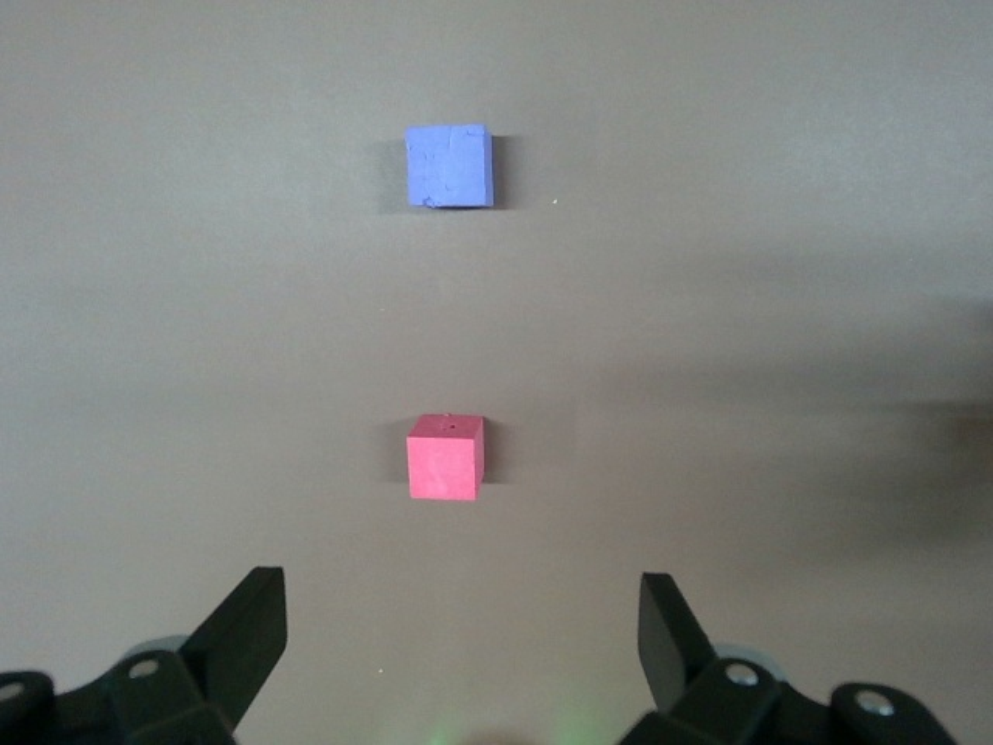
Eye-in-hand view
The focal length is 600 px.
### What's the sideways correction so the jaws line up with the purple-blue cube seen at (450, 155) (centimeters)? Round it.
Roughly 3 cm to the left for the purple-blue cube seen at (450, 155).

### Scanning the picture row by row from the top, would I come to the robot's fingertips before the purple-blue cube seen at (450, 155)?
No.

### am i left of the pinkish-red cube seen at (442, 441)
no

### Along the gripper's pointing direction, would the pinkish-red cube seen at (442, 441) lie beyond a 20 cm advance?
yes

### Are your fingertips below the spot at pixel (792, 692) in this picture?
No.

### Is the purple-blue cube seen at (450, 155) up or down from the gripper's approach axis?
In gripper coordinates, pointing straight at the purple-blue cube seen at (450, 155) requires the gripper to move up.

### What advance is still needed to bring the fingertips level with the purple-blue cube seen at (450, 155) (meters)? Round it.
0.31 m from the fingertips.

